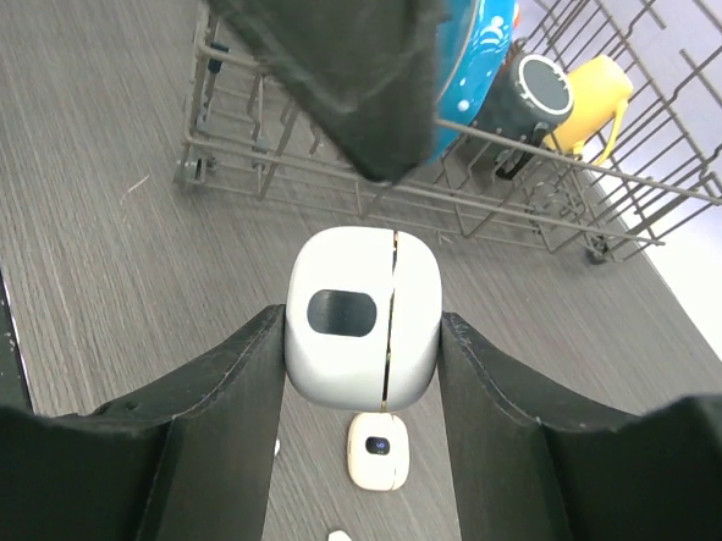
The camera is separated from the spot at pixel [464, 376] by 10.0 cm.
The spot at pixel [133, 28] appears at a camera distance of 46.5 cm.
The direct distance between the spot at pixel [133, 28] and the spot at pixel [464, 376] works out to 51.1 cm.
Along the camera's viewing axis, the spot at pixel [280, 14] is 6.7 cm out.
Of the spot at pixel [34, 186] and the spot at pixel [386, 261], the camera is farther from the spot at pixel [34, 186].
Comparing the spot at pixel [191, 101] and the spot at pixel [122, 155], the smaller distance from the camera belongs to the spot at pixel [191, 101].
